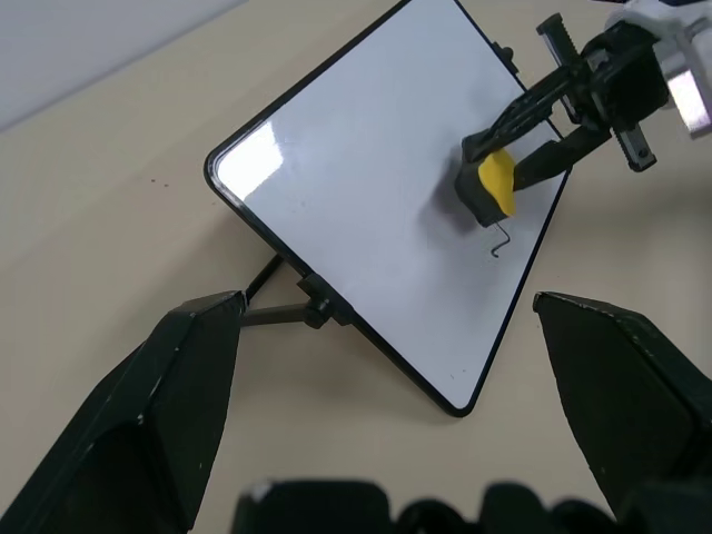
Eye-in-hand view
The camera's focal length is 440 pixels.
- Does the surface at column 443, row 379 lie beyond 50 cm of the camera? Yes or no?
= No.
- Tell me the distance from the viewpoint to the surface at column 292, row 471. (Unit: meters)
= 0.237
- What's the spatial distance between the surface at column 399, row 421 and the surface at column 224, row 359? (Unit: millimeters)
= 183
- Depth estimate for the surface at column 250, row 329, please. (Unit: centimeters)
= 29.1
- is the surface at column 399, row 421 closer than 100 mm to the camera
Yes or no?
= No.
